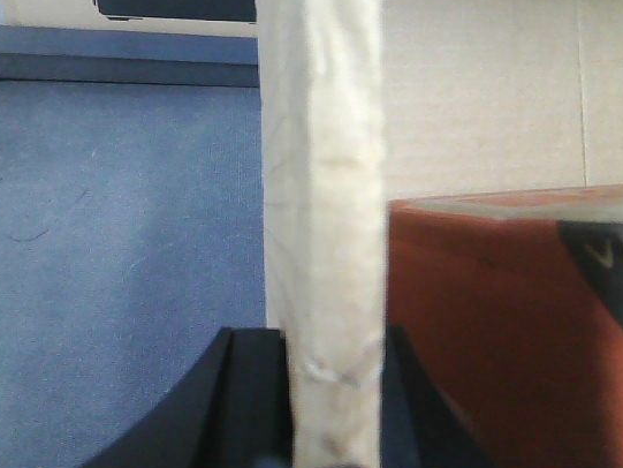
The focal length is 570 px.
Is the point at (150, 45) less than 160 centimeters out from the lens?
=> yes
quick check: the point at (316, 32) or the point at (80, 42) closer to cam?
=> That's the point at (316, 32).
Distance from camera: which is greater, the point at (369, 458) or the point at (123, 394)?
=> The point at (123, 394) is more distant.
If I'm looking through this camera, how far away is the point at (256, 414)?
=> Somewhere near 8.8 centimeters.
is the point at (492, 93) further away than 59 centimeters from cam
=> no
